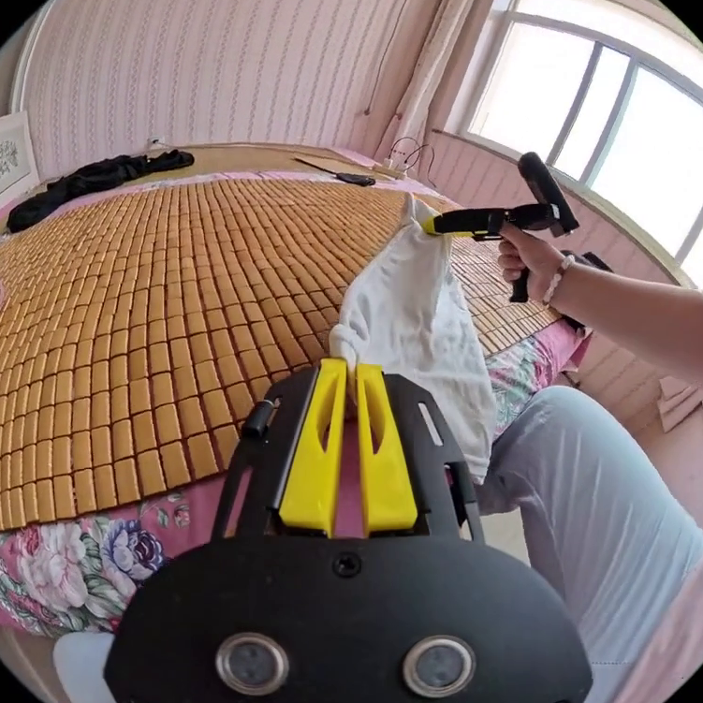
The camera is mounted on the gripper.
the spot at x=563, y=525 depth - 19.6cm
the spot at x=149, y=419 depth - 20.3cm
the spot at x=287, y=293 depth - 37.2cm
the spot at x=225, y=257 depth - 41.1cm
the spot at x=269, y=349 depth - 29.5cm
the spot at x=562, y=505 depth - 21.3cm
